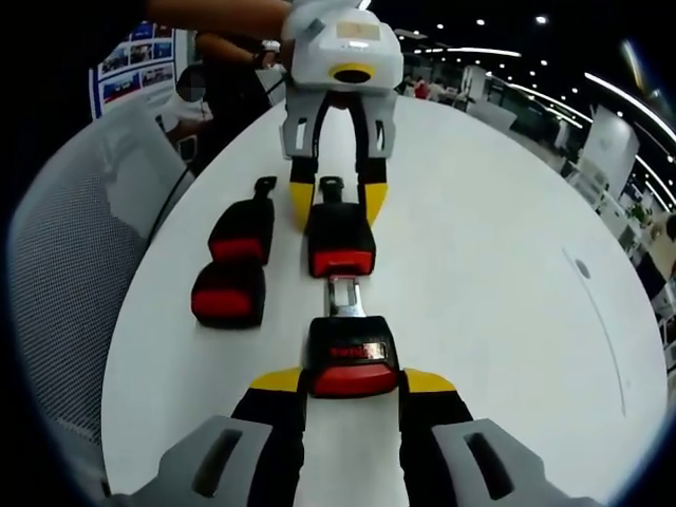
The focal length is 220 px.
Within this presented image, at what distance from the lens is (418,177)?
0.311 m

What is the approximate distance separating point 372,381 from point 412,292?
0.301ft

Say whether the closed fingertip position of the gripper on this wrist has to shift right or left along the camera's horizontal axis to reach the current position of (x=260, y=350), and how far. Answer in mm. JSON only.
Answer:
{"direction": "left", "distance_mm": 64}

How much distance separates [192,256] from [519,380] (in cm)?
32.3

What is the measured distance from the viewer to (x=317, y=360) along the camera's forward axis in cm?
10.8

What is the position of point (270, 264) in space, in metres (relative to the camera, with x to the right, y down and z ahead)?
(-0.066, 0.002, 0.189)

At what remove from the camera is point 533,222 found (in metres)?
0.276

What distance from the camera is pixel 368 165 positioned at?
0.191 m

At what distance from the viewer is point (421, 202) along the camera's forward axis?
0.877 ft

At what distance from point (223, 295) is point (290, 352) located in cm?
6.0

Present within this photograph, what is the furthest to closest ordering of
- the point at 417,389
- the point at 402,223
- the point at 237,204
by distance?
the point at 402,223 → the point at 237,204 → the point at 417,389

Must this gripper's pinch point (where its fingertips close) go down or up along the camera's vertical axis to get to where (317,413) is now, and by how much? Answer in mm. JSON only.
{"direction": "down", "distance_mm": 32}

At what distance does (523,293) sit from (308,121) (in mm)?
269

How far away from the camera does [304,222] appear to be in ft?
0.671

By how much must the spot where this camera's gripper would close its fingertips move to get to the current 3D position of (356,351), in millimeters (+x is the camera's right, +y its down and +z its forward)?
(2, -14, -13)

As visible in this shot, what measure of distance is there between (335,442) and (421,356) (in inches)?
3.29

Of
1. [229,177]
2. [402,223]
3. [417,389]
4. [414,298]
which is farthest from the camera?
[229,177]

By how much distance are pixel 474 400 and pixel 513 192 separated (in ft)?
1.315

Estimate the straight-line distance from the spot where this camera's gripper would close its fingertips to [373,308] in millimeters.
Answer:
52

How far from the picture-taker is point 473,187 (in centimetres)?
31.8

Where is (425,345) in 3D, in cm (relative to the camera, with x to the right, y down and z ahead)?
(5.8, 6.1, 14.8)

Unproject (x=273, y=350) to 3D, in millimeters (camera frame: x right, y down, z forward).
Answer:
(-50, 61, 141)

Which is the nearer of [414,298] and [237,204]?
[414,298]

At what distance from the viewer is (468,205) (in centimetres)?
27.6

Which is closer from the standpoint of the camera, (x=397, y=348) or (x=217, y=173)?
(x=397, y=348)

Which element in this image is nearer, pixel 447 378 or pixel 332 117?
pixel 447 378

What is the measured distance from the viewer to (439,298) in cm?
17.6
